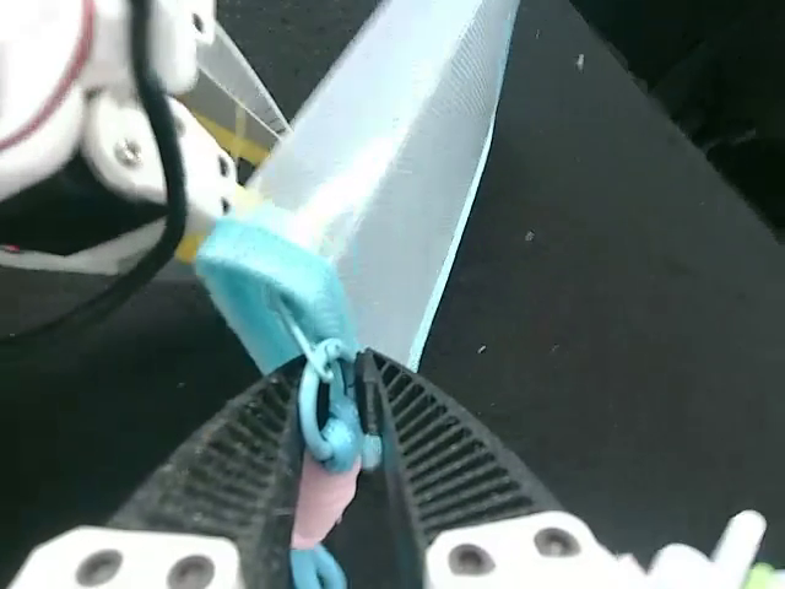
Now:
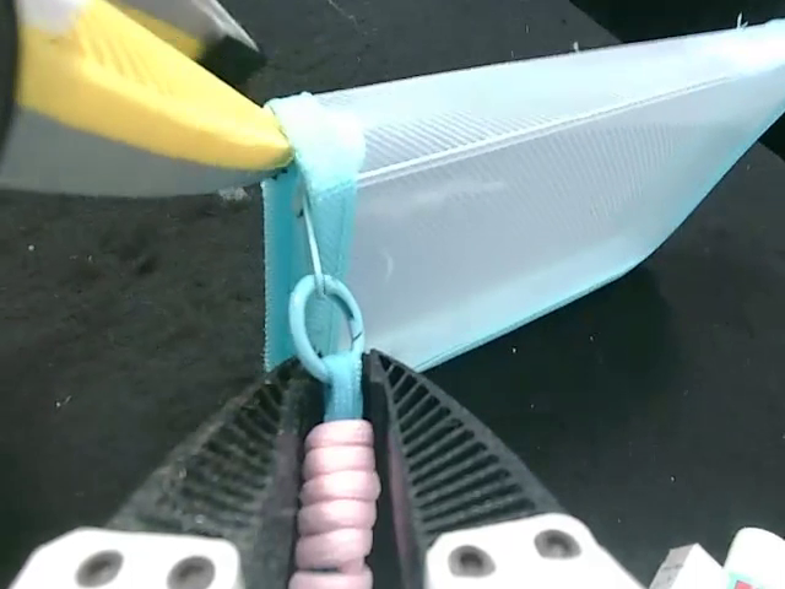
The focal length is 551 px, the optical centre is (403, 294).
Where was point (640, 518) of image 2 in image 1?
hidden
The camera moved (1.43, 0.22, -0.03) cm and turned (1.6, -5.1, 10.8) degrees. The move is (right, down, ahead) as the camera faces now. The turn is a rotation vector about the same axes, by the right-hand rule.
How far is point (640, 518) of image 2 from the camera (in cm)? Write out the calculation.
Same point in image 1: hidden, so can't triangulate
Estimated depth ≈ 21.1 cm
